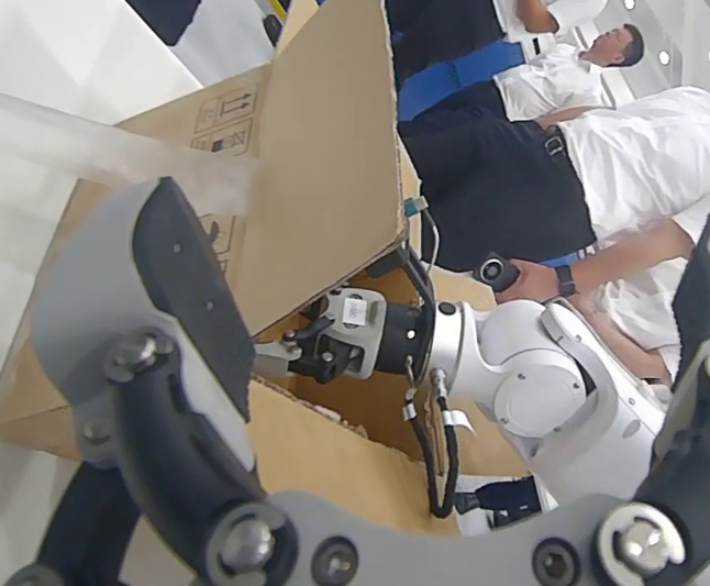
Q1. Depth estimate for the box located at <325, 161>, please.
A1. 10.1 in

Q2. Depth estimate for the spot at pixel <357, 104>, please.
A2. 9.9 in

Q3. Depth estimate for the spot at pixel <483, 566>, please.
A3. 2.5 in

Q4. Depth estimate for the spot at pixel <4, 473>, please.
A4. 13.2 in

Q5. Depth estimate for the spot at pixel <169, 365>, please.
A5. 3.3 in

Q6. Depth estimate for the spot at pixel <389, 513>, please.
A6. 13.7 in

